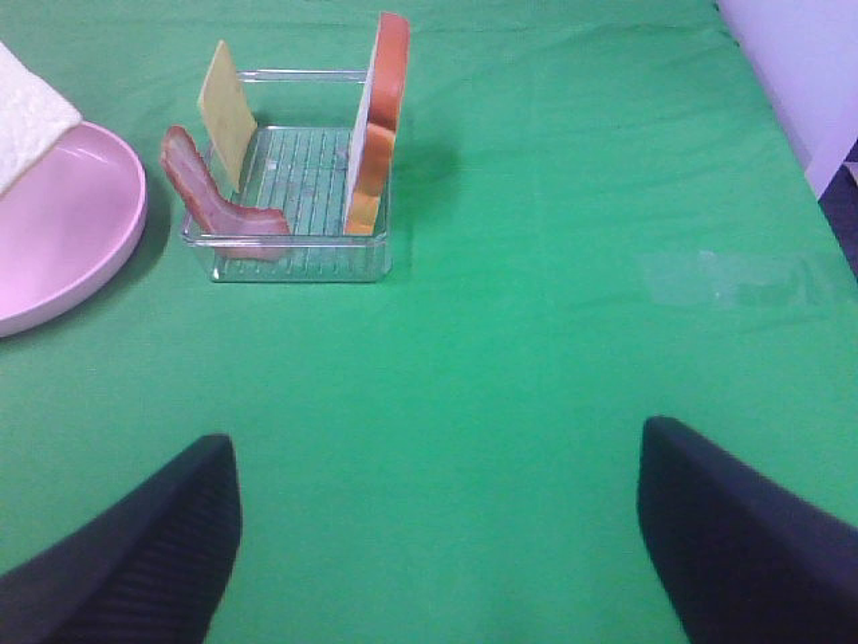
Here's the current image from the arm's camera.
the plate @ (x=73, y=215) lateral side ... Left.
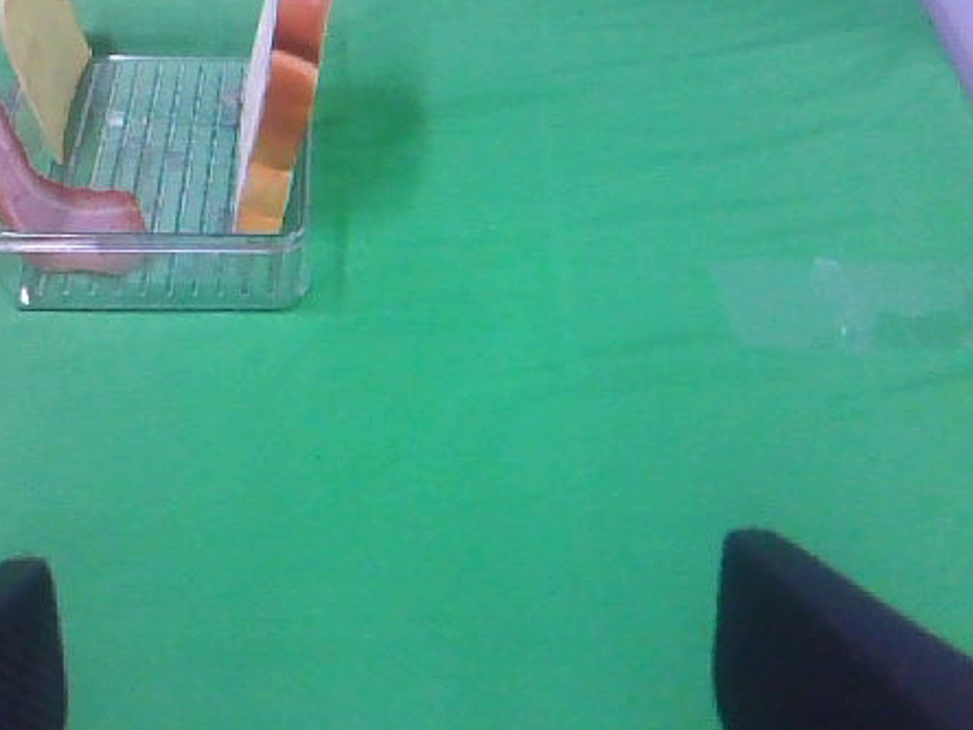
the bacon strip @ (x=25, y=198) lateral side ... Left.
